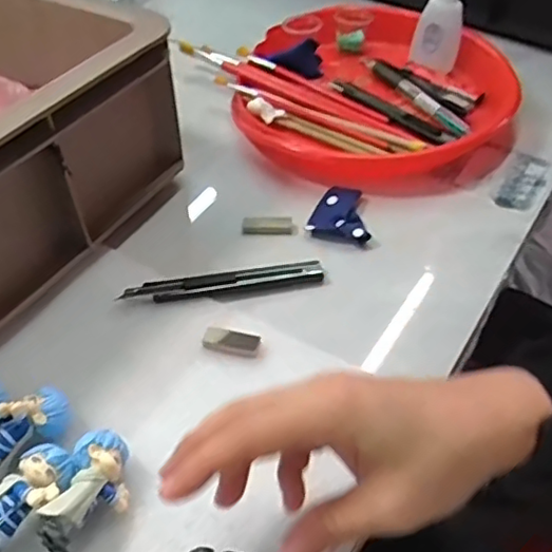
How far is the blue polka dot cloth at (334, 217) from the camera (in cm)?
49.0
